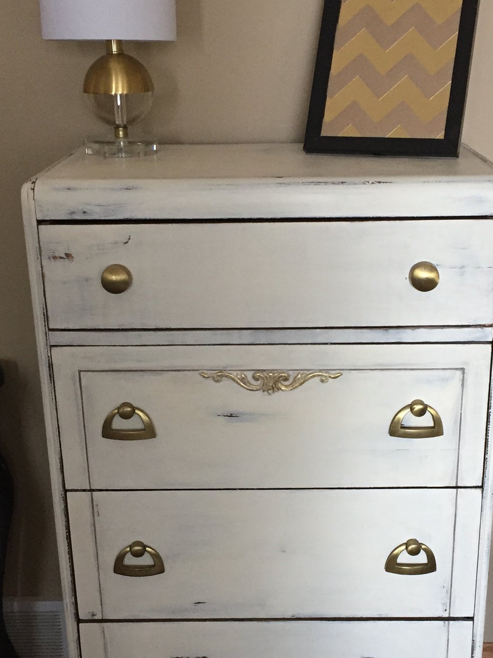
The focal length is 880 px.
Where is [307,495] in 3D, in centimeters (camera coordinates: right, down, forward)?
(10, 28, 146)

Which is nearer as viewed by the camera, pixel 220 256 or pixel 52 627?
pixel 220 256

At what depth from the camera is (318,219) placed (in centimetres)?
133

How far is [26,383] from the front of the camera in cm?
194

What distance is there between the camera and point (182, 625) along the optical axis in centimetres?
154

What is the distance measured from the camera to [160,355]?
1398mm

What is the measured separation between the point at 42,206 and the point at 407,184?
545 mm

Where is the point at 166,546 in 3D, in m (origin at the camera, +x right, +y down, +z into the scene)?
(-0.14, 0.38, 1.50)

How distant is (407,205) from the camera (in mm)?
1318

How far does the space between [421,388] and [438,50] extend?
25.6 inches

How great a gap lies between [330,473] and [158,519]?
1.00 ft

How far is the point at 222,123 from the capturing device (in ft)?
5.82

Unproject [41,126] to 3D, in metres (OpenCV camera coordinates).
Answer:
(-0.41, -0.40, 1.79)

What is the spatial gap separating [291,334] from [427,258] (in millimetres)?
241

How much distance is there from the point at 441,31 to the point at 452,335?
0.61 m

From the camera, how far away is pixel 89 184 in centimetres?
133

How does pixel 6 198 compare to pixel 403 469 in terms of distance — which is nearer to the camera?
pixel 403 469

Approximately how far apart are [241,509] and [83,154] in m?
0.70

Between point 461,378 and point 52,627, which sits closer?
point 461,378

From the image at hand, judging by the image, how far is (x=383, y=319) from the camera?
4.49 ft

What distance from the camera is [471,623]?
1516mm
